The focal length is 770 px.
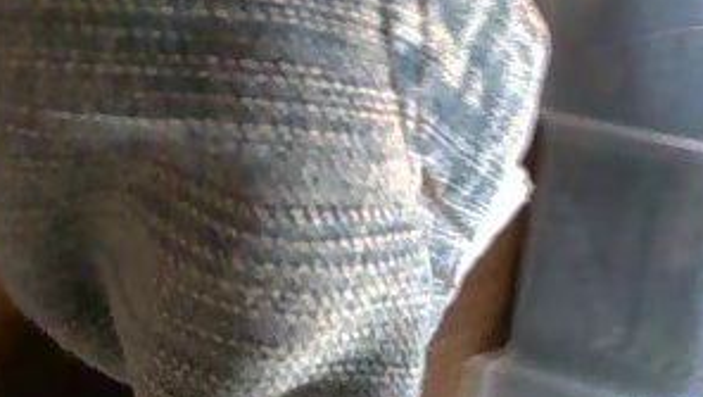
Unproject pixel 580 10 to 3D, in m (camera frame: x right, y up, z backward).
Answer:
(0.084, 0.069, -0.286)

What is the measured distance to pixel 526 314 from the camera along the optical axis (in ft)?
1.036

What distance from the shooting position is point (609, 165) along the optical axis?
0.930ft

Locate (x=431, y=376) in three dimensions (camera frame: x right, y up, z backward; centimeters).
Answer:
(3.0, -6.8, -30.0)

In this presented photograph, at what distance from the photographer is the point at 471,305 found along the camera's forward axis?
311 millimetres

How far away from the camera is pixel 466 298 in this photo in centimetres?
30.9

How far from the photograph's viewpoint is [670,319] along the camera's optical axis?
27.7 centimetres

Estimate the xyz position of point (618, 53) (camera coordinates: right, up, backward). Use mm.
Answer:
(94, 51, -277)

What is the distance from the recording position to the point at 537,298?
1.019ft

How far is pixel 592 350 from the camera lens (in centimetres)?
29.7

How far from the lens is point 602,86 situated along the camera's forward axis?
281mm

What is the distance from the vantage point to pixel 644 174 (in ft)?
0.905
